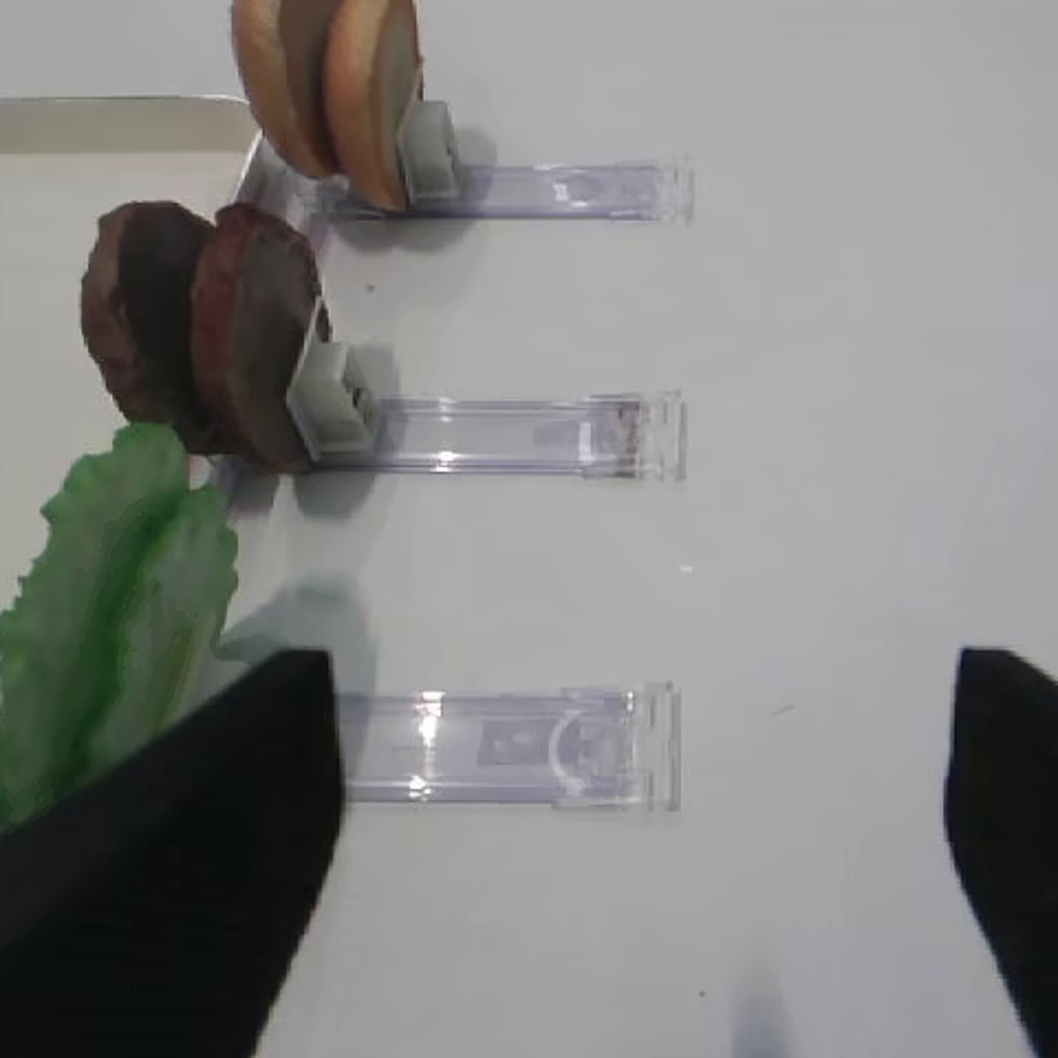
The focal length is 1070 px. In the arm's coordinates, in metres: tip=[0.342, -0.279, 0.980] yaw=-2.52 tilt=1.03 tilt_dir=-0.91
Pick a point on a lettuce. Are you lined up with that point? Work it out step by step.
Lettuce: pixel (113, 620)
Where the gripper would land if it went straight down: below the picture
Gap right in the picture ≈ -0.134 m
Gap up in the picture ≈ 0.080 m
Picture right, in the arm's axes = (cos(yaw), sin(yaw)) = (cos(-2.52), sin(-2.52)) = (-0.813, -0.582)
Picture up, in the arm's axes = (-sin(yaw), cos(yaw)) = (0.582, -0.813)
Move = gap right * picture right + gap up * picture up = -0.134 * (-0.813, -0.582) + 0.080 * (0.582, -0.813) = (0.156, 0.013) m
Target = tip + move = (0.342, -0.279) + (0.156, 0.013) = (0.498, -0.266) m
Distance to move = sqrt(0.156^2 + 0.013^2) = 0.157 m
Lined up (within 0.02 m)? 0.157 >= 0.02, so no
